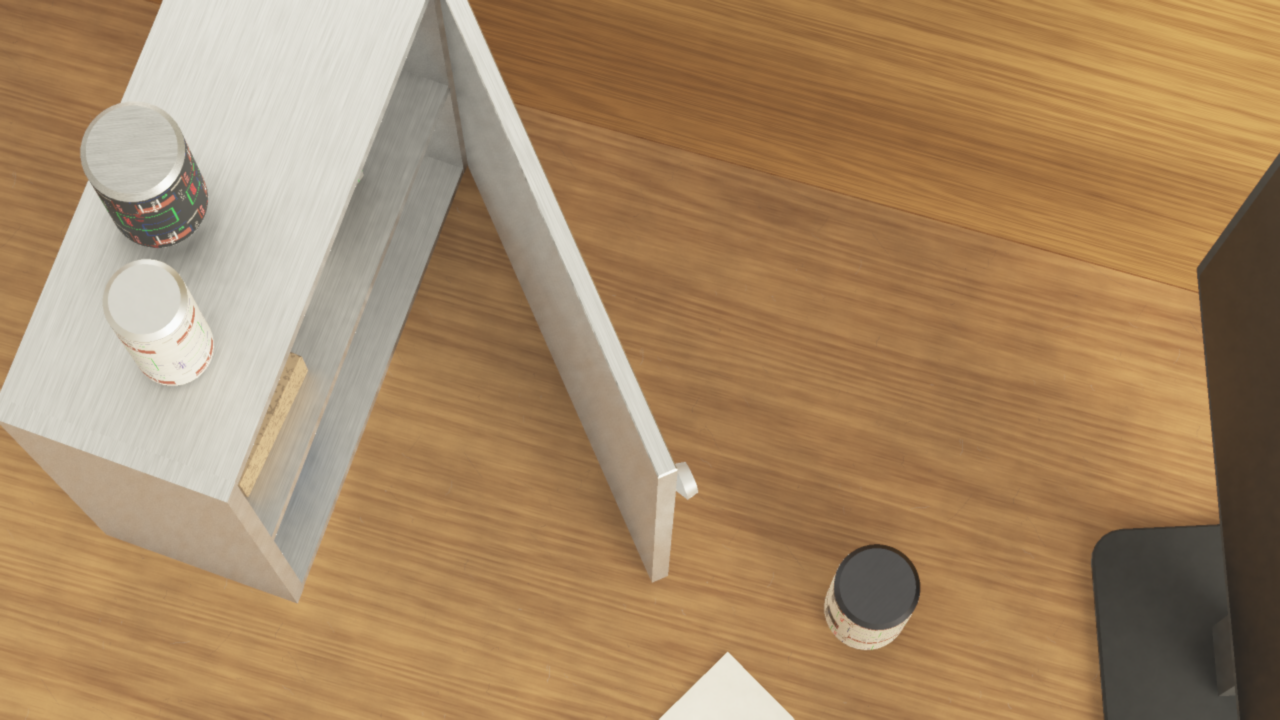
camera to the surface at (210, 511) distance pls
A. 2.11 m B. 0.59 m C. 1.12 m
A.

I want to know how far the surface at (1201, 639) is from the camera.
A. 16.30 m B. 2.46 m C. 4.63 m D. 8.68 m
B.

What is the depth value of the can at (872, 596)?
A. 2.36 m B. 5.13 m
A.

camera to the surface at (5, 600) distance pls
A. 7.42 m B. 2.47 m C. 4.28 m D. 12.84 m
B.

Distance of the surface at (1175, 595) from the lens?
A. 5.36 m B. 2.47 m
B.

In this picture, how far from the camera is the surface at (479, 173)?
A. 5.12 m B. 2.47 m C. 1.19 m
B.

